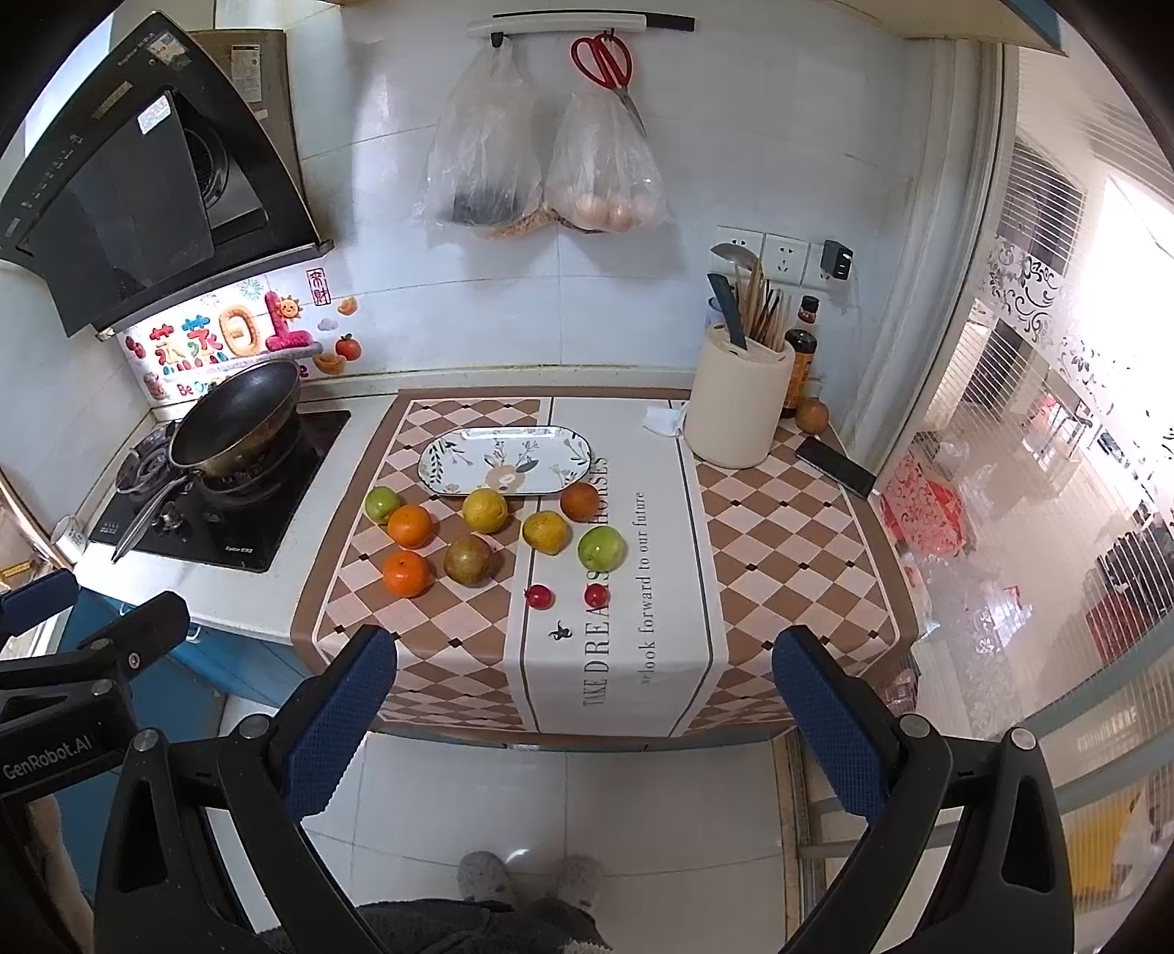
Of the beige container at pixel <739, 389> and the green apple at pixel <601, 548>, the narrower object in reality is the green apple.
camera-frame move from the beige container at pixel <739, 389> to the green apple at pixel <601, 548>: 8.2 inches left, 8.8 inches down and 2.2 inches back
Left/right direction to push the black pan at pixel <238, 419> to the beige container at pixel <739, 389>: right.
Horizontal move in the image needed to bring the beige container at pixel <739, 389> to the patterned oval plate at pixel <519, 461>: left.
